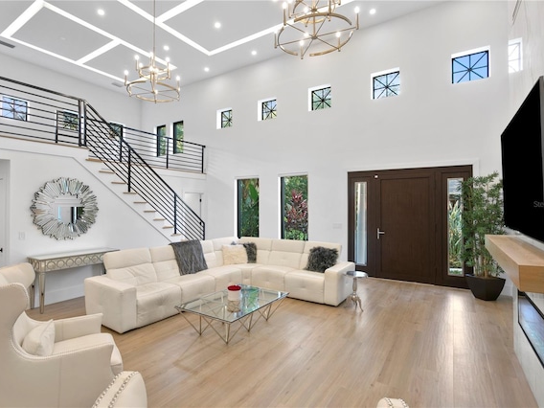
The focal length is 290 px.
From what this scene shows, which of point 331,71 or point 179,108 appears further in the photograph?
point 179,108

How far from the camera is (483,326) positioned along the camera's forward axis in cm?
381

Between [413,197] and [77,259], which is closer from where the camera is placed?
[77,259]

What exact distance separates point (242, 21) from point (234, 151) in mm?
3225

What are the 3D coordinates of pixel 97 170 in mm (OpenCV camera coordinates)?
(-3233, -611, 5314)

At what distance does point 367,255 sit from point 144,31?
6.90m

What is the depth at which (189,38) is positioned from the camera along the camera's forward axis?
678 centimetres

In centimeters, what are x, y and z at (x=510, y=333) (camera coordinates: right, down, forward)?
(279, 152, 356)

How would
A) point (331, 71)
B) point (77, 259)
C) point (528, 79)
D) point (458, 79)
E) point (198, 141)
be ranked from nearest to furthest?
point (528, 79), point (77, 259), point (458, 79), point (331, 71), point (198, 141)

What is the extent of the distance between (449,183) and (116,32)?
24.9 ft

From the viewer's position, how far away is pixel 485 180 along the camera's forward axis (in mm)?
4844

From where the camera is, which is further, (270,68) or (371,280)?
(270,68)

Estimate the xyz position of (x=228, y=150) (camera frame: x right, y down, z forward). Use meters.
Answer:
(-1.26, -1.53, 8.42)

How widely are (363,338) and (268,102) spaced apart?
6315mm

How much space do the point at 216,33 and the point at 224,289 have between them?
220 inches

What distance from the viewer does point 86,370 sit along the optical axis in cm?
191

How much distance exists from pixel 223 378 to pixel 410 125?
551 cm

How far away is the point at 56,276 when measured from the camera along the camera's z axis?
466 cm

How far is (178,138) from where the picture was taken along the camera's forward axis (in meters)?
9.66

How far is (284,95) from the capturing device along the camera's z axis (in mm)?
7458

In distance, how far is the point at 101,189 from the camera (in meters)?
5.35

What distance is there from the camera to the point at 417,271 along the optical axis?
19.2 feet

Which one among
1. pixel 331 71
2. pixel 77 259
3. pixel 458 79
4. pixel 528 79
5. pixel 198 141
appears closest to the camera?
pixel 528 79
